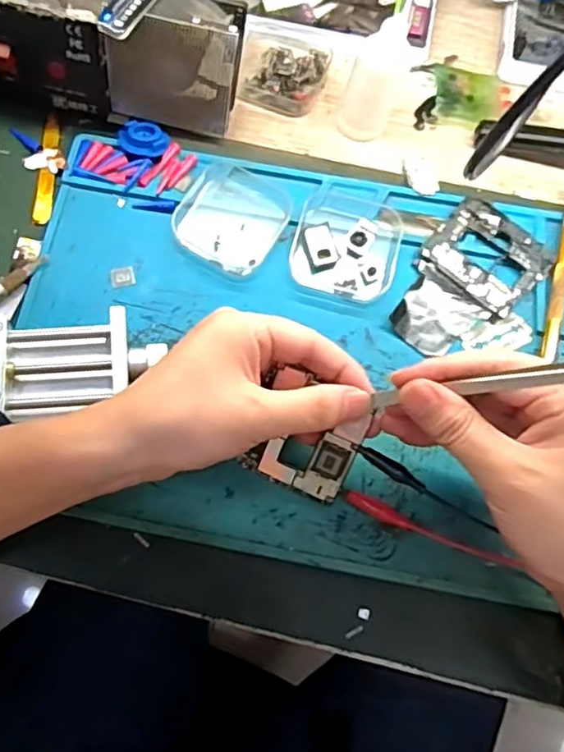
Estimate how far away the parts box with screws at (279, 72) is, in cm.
45.0
